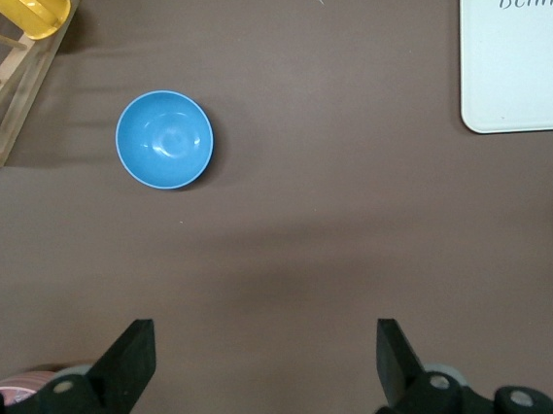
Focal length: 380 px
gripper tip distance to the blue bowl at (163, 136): 443 mm.
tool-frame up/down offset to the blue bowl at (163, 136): Up: 99 mm.
